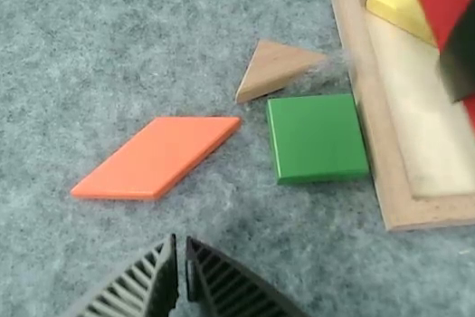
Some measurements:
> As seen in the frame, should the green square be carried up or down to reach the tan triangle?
up
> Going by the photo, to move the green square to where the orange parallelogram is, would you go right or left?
left
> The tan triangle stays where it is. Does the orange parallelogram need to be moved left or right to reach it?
right
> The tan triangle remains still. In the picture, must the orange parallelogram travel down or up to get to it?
up
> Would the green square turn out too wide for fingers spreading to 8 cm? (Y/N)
N
